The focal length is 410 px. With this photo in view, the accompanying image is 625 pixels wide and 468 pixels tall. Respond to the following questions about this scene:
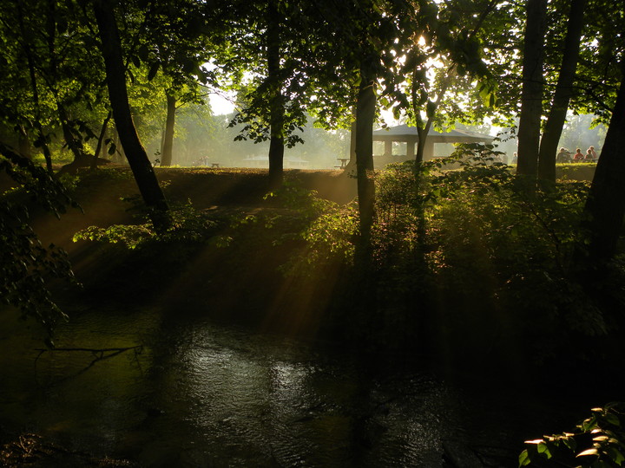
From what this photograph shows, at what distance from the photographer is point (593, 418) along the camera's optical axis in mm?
2270

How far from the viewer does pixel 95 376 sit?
6.41m

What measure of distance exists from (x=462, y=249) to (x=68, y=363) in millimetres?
7311

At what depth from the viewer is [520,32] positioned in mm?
13648

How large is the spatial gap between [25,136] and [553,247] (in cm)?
765

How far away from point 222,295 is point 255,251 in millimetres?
1593

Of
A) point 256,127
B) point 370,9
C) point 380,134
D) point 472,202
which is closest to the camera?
point 370,9

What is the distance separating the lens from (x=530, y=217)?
6.94 metres

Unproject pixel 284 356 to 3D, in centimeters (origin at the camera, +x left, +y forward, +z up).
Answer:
(52, 753, -226)

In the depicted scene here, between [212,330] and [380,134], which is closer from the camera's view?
[212,330]

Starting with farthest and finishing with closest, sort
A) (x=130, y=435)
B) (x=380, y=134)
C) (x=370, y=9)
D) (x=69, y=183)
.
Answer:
(x=380, y=134) → (x=69, y=183) → (x=130, y=435) → (x=370, y=9)

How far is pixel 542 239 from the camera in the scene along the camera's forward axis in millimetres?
6969

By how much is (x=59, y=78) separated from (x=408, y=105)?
3675 mm

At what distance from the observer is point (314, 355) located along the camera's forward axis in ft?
24.9

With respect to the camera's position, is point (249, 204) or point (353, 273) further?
point (249, 204)

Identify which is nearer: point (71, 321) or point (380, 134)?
point (71, 321)

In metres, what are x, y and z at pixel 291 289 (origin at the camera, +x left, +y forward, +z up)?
(0.50, 9.66, -1.32)

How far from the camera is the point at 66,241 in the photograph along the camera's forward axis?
1380 centimetres

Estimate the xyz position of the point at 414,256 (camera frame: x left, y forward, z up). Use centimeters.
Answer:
(-213, 855, -48)

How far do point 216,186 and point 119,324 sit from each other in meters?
9.88

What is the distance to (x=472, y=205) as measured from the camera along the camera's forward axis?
808 centimetres

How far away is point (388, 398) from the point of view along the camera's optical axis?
6152 mm

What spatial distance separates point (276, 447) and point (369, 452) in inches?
43.8
